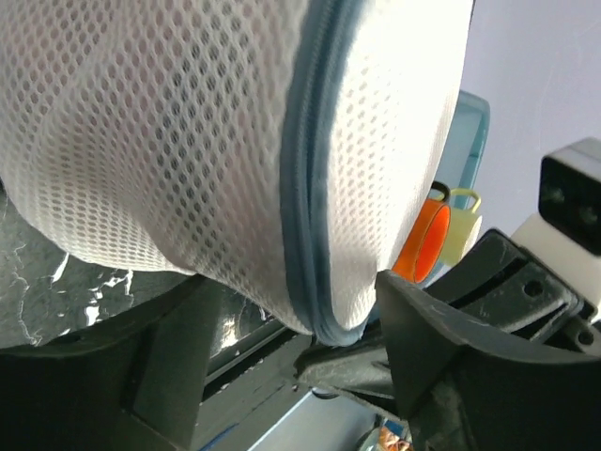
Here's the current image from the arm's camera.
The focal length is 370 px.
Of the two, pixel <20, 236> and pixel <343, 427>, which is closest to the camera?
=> Pixel <20, 236> is nearer the lens.
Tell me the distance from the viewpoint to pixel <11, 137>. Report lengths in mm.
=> Approximately 114 millimeters.
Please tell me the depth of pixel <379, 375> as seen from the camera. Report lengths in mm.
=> Close to 170 millimeters.
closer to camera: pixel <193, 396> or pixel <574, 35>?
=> pixel <193, 396>
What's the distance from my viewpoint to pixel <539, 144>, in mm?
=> 597 millimeters, roughly.
